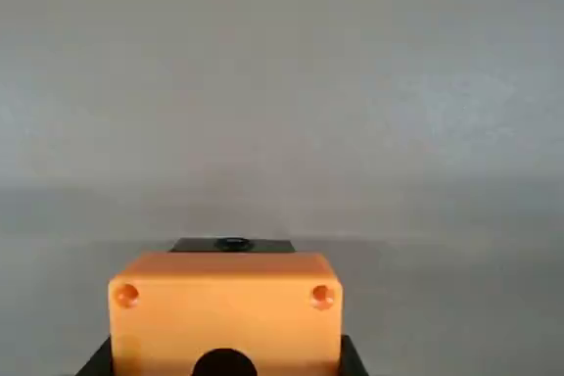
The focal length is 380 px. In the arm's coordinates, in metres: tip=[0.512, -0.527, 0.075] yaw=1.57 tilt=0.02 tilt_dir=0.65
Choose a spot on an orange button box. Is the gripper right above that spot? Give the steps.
Orange button box: pixel (225, 313)
Going straight down, the gripper lands at: (232, 344)
Error right in the image ≈ 0.000 m
Error up in the image ≈ 0.025 m
Image right, in the arm's axes = (cos(yaw), sin(yaw)) = (cos(1.57), sin(1.57)) = (0.001, 1.000)
Image up, in the arm's axes = (-sin(yaw), cos(yaw)) = (-1.000, 0.001)
Move = error right × image right + error up × image up = 0.000 × (0.001, 1.000) + 0.025 × (-1.000, 0.001) = (-0.025, 0.000) m
Target = tip + move = (0.512, -0.527) + (-0.025, 0.000) = (0.487, -0.527) m
Length of the move = √((-0.025)² + 0.000²) = 0.025 m
Lined up (within 0.02 m)? 0.025 ≥ 0.02, so no
